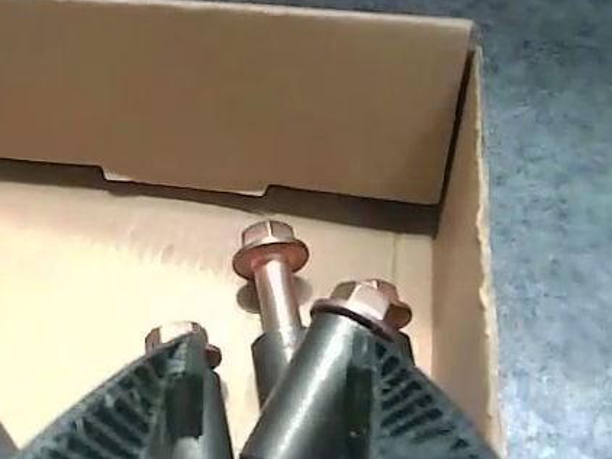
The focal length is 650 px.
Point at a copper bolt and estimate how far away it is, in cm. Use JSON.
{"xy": [270, 256], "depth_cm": 17.0}
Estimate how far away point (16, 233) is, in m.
0.195
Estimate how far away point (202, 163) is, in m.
0.188
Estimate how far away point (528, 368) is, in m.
0.168
